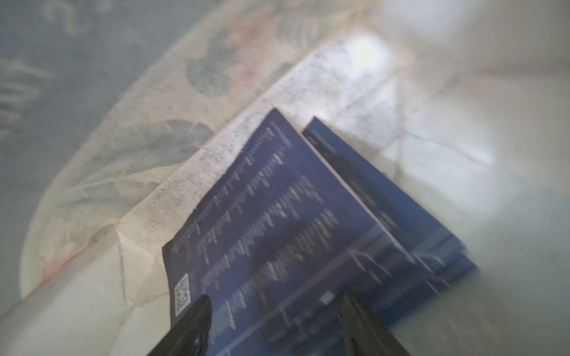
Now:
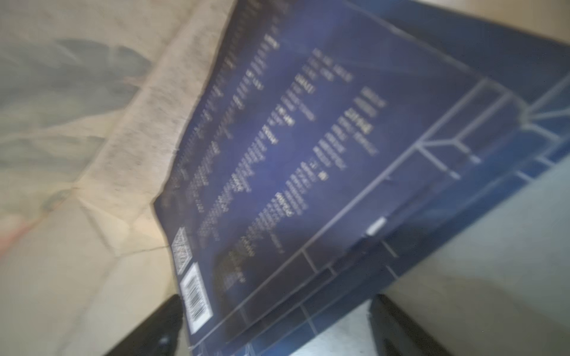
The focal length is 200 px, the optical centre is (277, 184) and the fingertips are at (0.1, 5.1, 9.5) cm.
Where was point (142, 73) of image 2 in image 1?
[204, 139]
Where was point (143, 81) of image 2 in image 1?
[203, 144]
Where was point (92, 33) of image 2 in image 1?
[187, 116]
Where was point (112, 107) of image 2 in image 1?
[176, 161]
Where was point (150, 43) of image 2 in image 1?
[218, 121]
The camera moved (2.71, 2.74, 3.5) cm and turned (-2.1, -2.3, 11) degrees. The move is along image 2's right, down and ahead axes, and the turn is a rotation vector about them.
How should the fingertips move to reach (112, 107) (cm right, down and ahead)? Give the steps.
Match in image 1: (176, 161)
Lens distortion: small
With the camera's turn undone = (176, 161) rotated by (2.1, 2.3, -11) degrees = (182, 173)
Disparity in x = 182 − 112 = 70 px
Pixels from centre = 182 − 277 = -95 px
Depth = (focal length × move right − pixels from centre × move ahead) ÷ disparity = (200 × 2.71 − (-95) × 3.5) ÷ 70 = (542 − (-332.5)) ÷ 70 = 874.5 ÷ 70 = 12.5 cm
Right of the camera ≈ -10.3 cm
Down from the camera ≈ -4.6 cm
From the fingertips = (right, down, depth) − fingertips = (-10.3, -4.6, 12.5) − (0.1, 5.1, 9.5) = (-10.4, -9.7, 3.0) cm
Between the fingers? no
